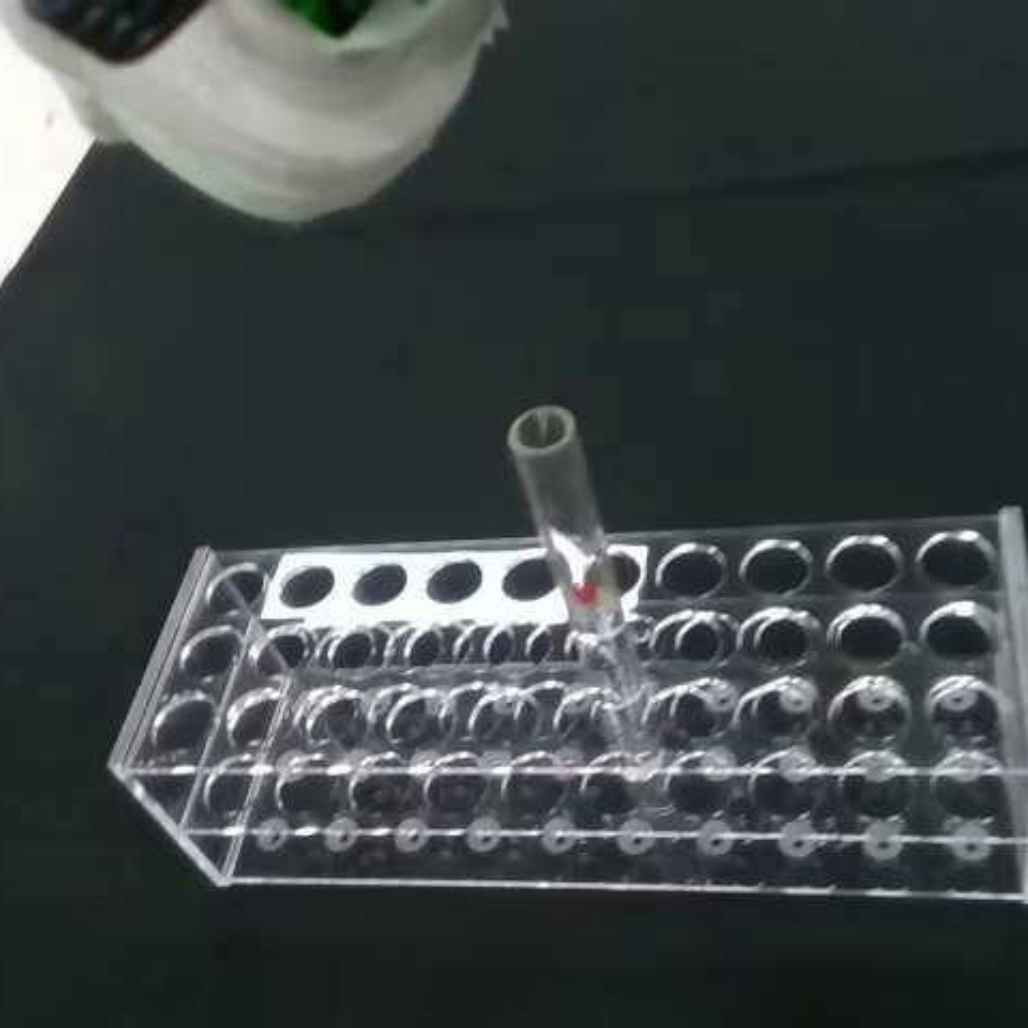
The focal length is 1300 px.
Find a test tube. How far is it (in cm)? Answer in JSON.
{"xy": [545, 444], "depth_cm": 30.9}
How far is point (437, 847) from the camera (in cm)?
40.3
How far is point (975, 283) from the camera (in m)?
0.52
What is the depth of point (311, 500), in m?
0.52
